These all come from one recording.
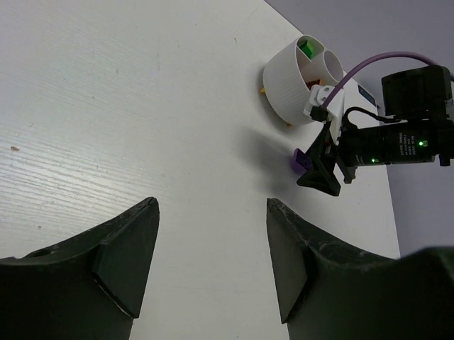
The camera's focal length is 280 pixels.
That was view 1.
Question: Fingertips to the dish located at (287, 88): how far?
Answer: 37.8 centimetres

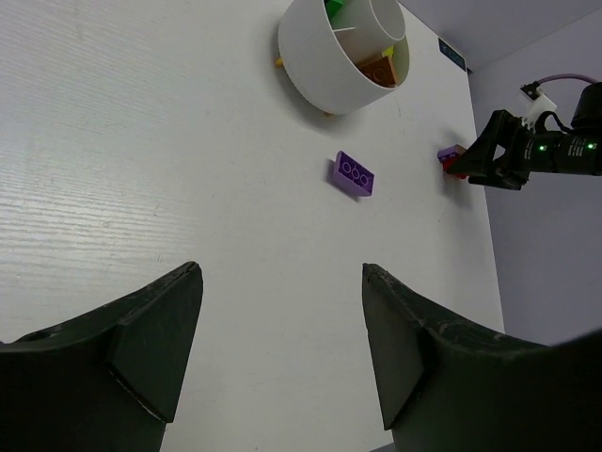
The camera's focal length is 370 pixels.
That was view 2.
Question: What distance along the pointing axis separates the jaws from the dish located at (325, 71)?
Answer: 29.4 centimetres

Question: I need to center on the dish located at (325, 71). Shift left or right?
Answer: Right

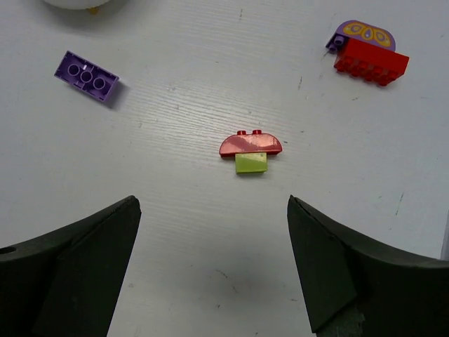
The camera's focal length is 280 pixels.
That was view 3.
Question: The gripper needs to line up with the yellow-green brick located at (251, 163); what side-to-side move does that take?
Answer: 3.3 centimetres to the right

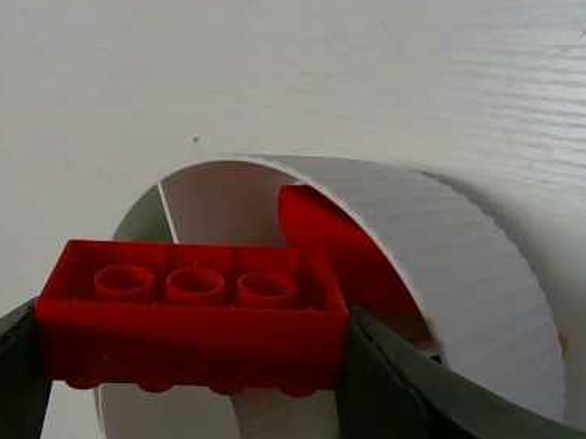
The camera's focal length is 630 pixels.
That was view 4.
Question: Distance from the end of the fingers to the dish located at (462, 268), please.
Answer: 6.9 centimetres

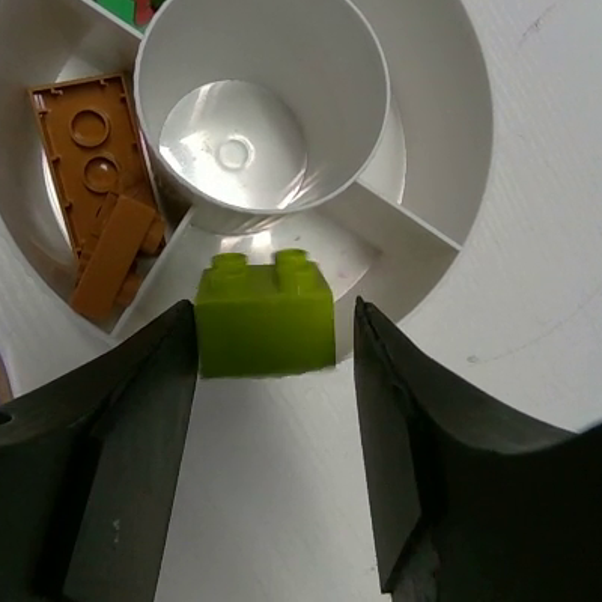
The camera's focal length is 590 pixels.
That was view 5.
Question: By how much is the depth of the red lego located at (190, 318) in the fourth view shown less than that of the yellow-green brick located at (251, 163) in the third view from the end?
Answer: 15.2 centimetres

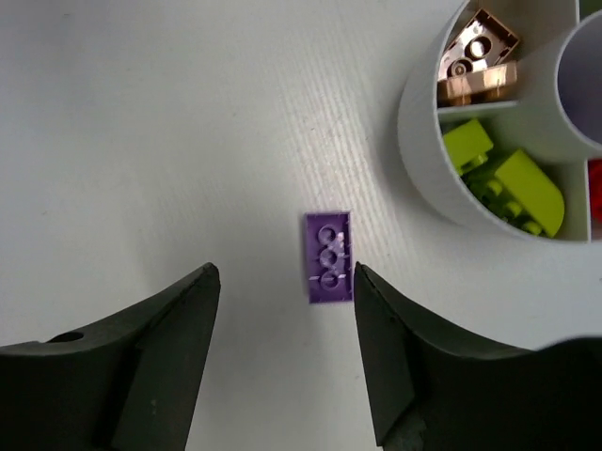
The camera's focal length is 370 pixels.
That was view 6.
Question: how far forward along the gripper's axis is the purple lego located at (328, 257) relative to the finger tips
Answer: 6.7 centimetres

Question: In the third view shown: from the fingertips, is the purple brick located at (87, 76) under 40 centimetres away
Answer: Yes

